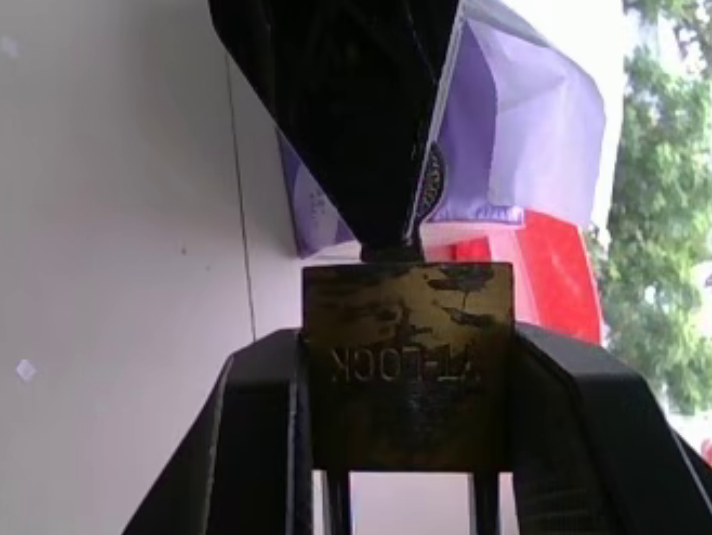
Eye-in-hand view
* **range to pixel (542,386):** 3.4 in.
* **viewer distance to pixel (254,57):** 4.2 in.
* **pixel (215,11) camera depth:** 4.2 in.
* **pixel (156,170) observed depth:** 12.4 in.
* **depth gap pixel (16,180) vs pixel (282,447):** 7.2 in.
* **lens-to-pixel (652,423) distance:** 2.9 in.
